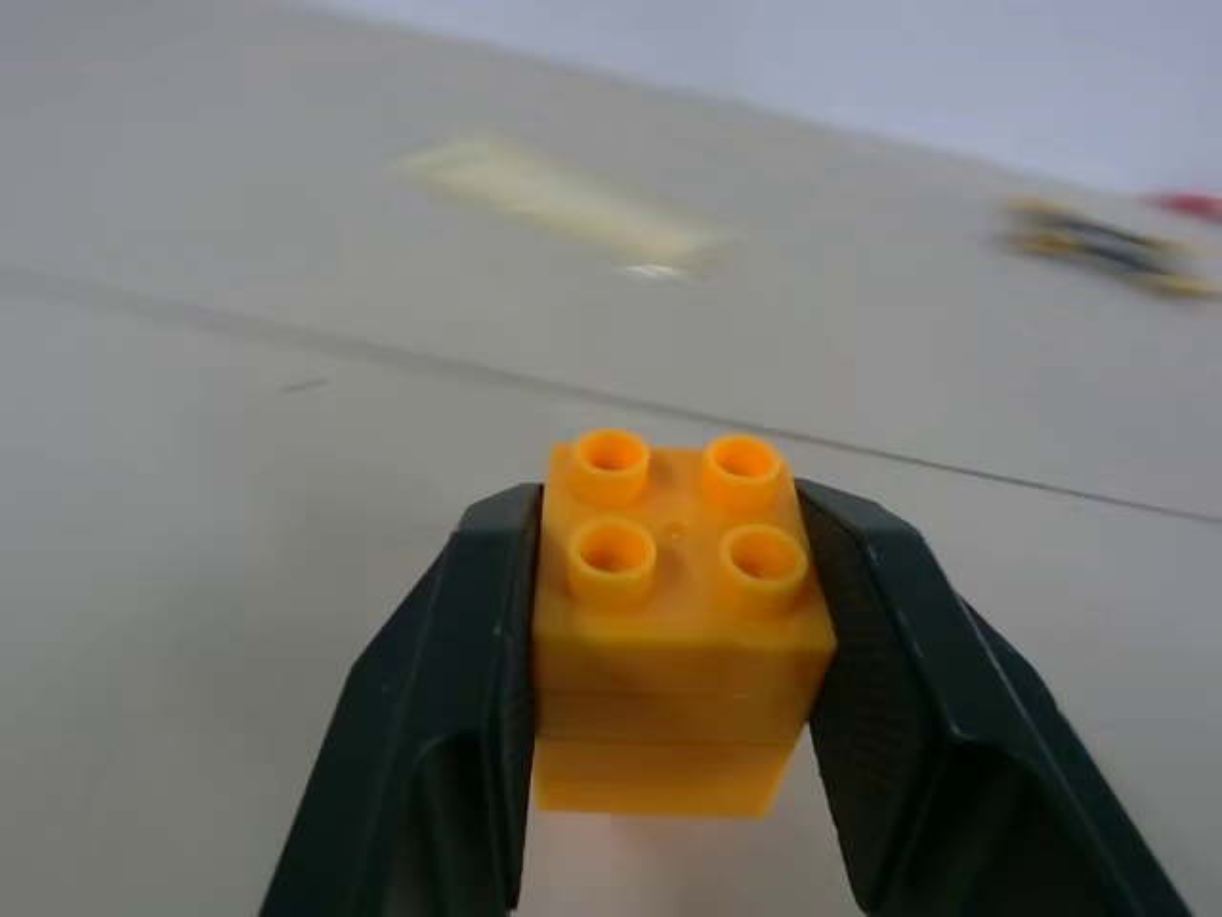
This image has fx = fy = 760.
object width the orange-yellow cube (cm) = 3.0
